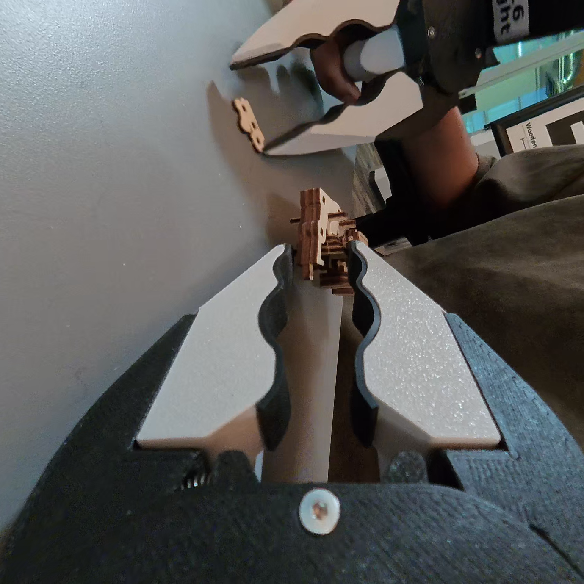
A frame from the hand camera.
farther item, the spot at pixel (450,209) vs the spot at pixel (84,181): the spot at pixel (450,209)
distance to the spot at pixel (361,117) minus distance to the spot at pixel (233,502): 129 millimetres
estimated depth of the spot at pixel (225,166): 156 millimetres
